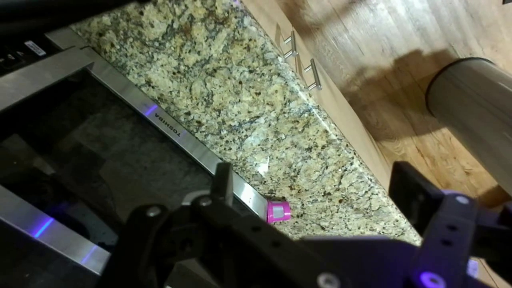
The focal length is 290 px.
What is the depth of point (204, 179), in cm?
46.3
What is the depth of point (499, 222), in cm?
11.1
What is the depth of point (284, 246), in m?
0.084
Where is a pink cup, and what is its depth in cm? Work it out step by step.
Position in the image: (279, 211)
Endpoints: (278, 201), (278, 221)
Span in the image = 221 − 201 = 20 px
True span ≈ 3.9 cm
Distance = focal length × true span / span in the image = 290 × 3.9 / 20 = 56.5 cm
